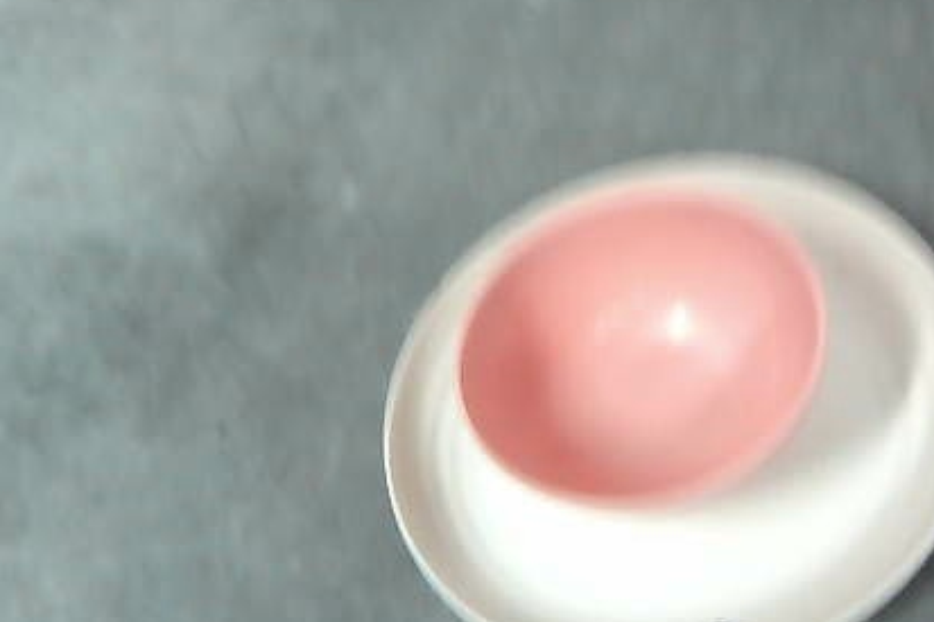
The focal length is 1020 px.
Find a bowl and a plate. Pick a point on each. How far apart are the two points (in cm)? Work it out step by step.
Bowl: pixel (641, 338), depth ≈ 40.1 cm
Plate: pixel (670, 582), depth ≈ 35.3 cm
Difference across the image ≈ 8.8 cm
Depth difference = 40.1 - 35.3 = 4.8 cm
Straight-line distance = sqrt(difference across the image^2 + depth difference^2) = sqrt(8.8^2 + 4.8^2) = 10.0 cm
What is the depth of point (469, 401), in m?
0.361
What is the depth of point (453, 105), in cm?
49.9
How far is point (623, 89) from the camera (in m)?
0.454
